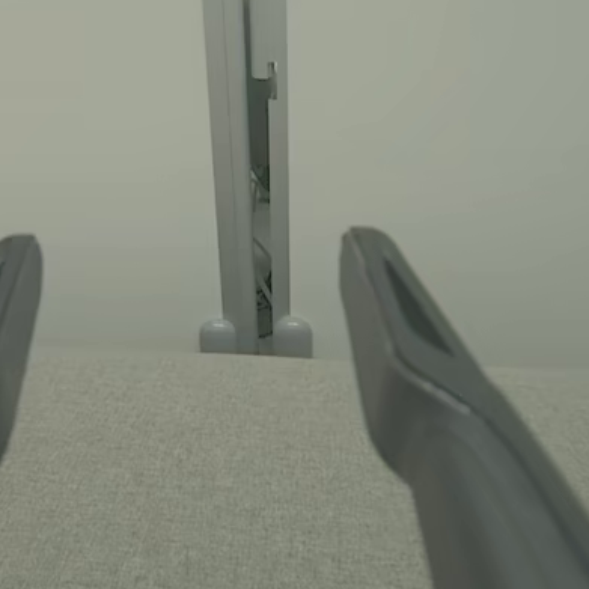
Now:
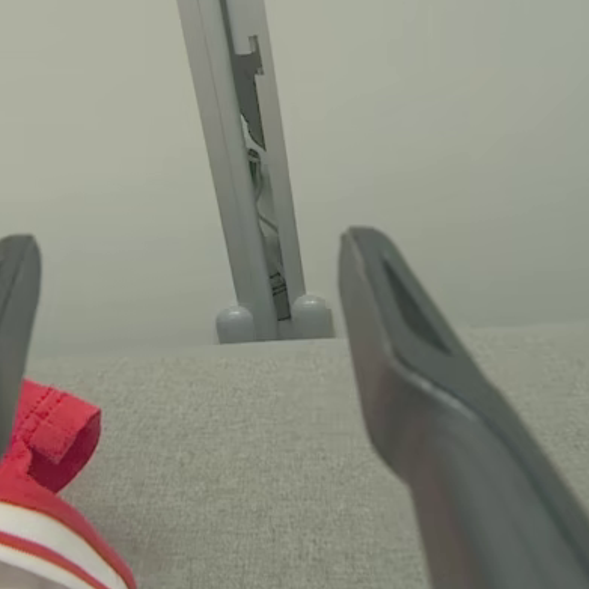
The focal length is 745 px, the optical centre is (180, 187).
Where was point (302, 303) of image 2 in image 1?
[285, 324]
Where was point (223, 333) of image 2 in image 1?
[206, 344]
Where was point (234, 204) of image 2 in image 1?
[232, 219]
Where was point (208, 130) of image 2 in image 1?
[216, 145]
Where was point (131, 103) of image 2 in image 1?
[146, 110]
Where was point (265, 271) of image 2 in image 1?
[254, 288]
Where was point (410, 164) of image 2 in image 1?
[405, 202]
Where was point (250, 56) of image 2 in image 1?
[266, 81]
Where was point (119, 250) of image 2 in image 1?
[114, 251]
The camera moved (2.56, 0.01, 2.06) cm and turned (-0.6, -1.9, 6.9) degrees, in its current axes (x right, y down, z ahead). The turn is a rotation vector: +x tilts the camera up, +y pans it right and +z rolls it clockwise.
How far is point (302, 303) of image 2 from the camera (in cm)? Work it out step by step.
In image 1: (285, 324)
Lens distortion: small
Without the rotation = (285, 324) rotated by (0.6, 1.9, -6.9) degrees = (325, 302)
Shift in x = 325 - 302 = 23 px
Pixels from centre = 325 - 180 = 145 px
Depth = (focal length × move right - pixels from centre × move ahead) / shift = (745 × 2.56 - 145 × 2.06) / 23 = (1907.2 - 298.7) / 23 = 1608.5 / 23 = 69.9 cm
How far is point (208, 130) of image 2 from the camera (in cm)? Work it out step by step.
In image 1: (216, 145)
Lens distortion: small
Without the rotation = (216, 145) rotated by (0.6, 1.9, -6.9) degrees = (235, 132)
Shift in x = 235 - 208 = 27 px
Pixels from centre = 235 - 180 = 55 px
Depth = (focal length × move right - pixels from centre × move ahead) / shift = (745 × 2.56 - 55 × 2.06) / 27 = (1907.2 - 113.3) / 27 = 1793.9 / 27 = 66.4 cm
